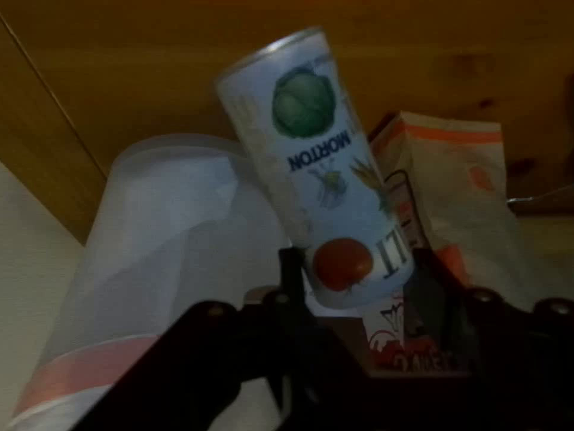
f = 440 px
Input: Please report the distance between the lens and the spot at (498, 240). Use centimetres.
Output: 27.9
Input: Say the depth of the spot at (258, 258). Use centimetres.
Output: 31.7
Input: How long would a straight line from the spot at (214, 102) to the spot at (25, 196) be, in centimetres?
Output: 42.1
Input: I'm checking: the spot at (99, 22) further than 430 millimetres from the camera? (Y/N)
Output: N.
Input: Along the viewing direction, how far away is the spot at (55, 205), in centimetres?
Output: 43.7
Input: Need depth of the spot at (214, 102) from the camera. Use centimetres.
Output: 32.4
